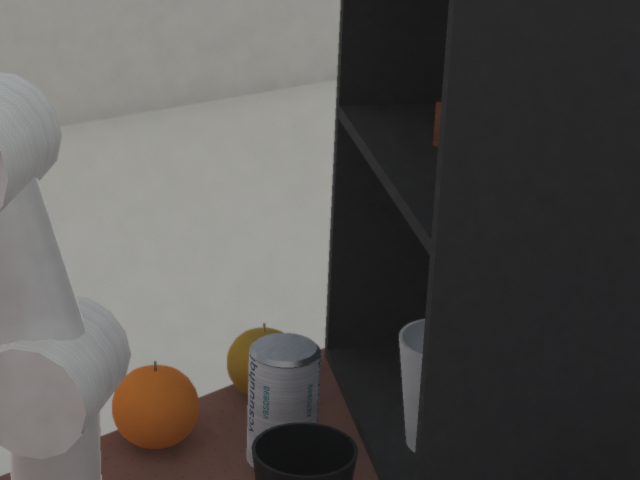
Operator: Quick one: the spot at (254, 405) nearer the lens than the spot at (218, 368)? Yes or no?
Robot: yes
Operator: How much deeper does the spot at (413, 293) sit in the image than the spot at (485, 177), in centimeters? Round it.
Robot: approx. 45 cm
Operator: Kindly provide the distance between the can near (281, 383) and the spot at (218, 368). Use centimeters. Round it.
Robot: approx. 208 cm
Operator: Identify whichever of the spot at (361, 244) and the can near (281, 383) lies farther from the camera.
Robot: the spot at (361, 244)
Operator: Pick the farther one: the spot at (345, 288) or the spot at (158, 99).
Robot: the spot at (158, 99)
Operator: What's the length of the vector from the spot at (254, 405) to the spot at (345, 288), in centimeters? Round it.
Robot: approx. 25 cm
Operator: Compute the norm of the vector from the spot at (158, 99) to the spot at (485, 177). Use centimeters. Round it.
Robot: approx. 413 cm
